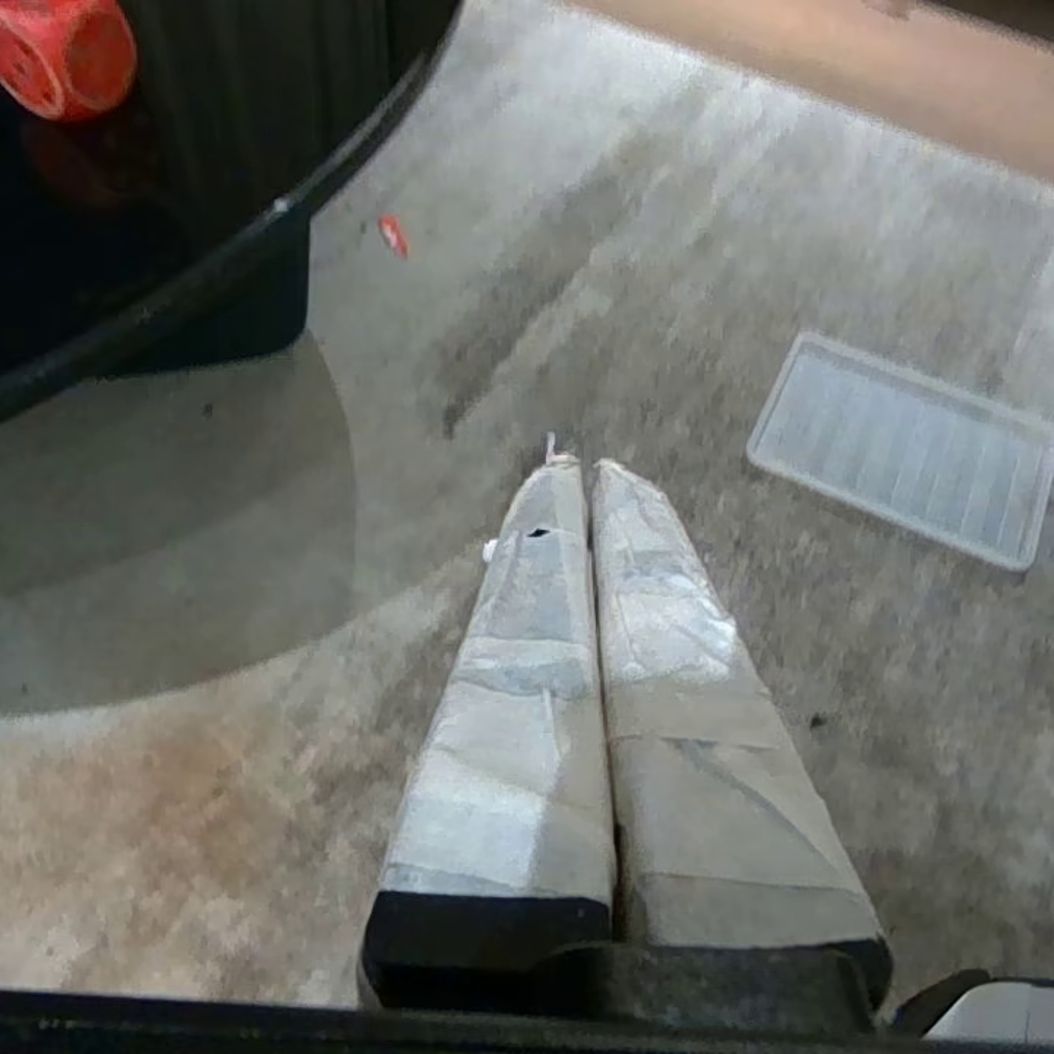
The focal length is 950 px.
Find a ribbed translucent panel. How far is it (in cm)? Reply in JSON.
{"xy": [902, 448], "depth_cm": 89.6}
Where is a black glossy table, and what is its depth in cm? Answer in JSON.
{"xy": [38, 352], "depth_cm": 36.2}
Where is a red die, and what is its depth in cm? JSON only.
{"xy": [53, 50], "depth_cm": 40.6}
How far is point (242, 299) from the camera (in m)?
0.848
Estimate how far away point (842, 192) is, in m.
1.096
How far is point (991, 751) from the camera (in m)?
0.745
